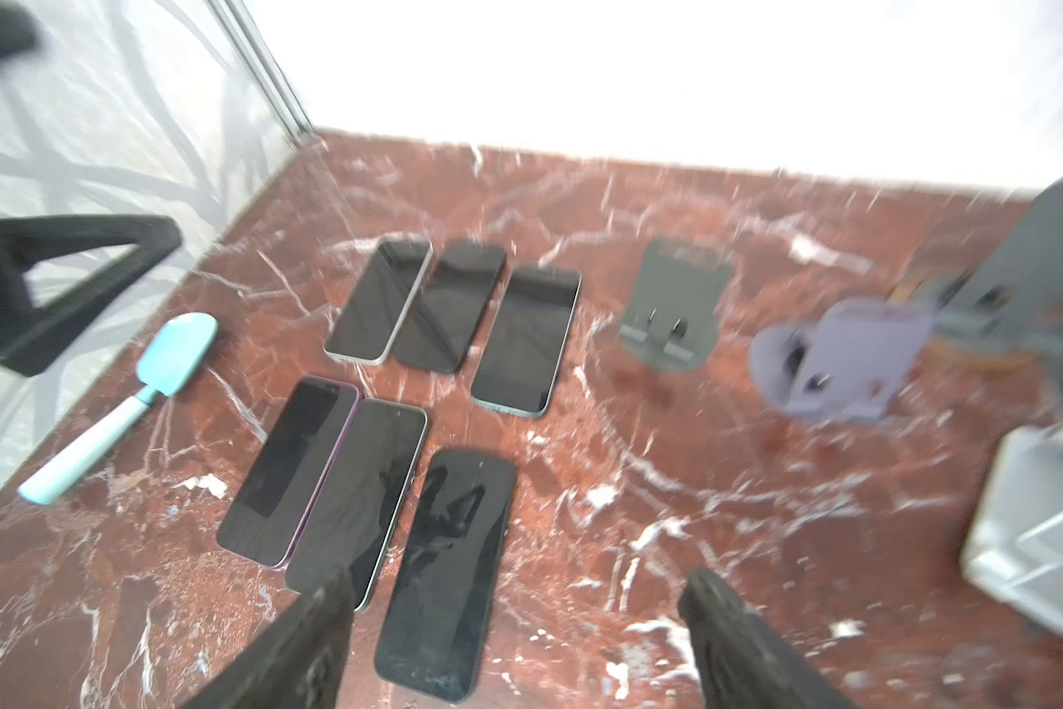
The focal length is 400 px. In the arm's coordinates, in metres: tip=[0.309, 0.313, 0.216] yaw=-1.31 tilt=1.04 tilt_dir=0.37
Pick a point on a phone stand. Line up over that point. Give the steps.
Phone stand: at (828, 370)
Spot straight below the gripper: (567, 611)
Gap right in the picture ≈ 0.187 m
Gap up in the picture ≈ 0.125 m
Picture right, in the arm's axes = (cos(yaw), sin(yaw)) = (cos(-1.31), sin(-1.31)) = (0.258, -0.966)
Picture up, in the arm's axes = (-sin(yaw), cos(yaw)) = (0.966, 0.258)
Move = gap right × picture right + gap up × picture up = 0.187 × (0.258, -0.966) + 0.125 × (0.966, 0.258) = (0.169, -0.148) m
Goal = tip + move = (0.309, 0.313) + (0.169, -0.148) = (0.478, 0.165) m
Distance to move = √(0.169² + (-0.148)²) = 0.225 m
Lined up to begin with (within 0.02 m)? 0.225 ≥ 0.02, so no
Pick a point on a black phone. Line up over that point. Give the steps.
Black phone: at (446, 311)
Spot straight below the gripper: (567, 611)
Gap right in the picture ≈ -0.099 m
Gap up in the picture ≈ 0.242 m
Picture right, in the arm's axes = (cos(yaw), sin(yaw)) = (cos(-1.31), sin(-1.31)) = (0.258, -0.966)
Picture up, in the arm's axes = (-sin(yaw), cos(yaw)) = (0.966, 0.258)
Move = gap right × picture right + gap up × picture up = -0.099 × (0.258, -0.966) + 0.242 × (0.966, 0.258) = (0.208, 0.158) m
Goal = tip + move = (0.309, 0.313) + (0.208, 0.158) = (0.517, 0.471) m
Distance to move = √(0.208² + 0.158²) = 0.261 m
Lined up to begin with (within 0.02 m)? 0.261 ≥ 0.02, so no
